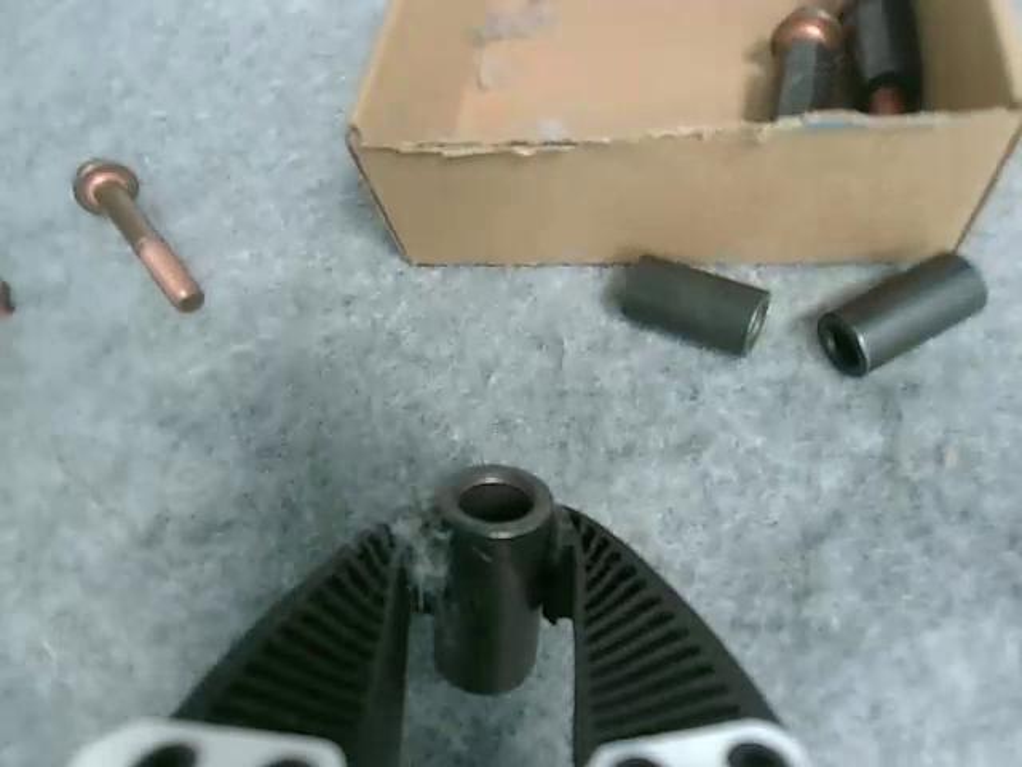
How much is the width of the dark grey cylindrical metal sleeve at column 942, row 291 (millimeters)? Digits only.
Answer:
17
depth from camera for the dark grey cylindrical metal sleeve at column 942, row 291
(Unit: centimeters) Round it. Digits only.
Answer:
17
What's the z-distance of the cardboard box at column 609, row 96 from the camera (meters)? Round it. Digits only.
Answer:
0.24
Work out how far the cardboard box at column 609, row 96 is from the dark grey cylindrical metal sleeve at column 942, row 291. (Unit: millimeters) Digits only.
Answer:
125
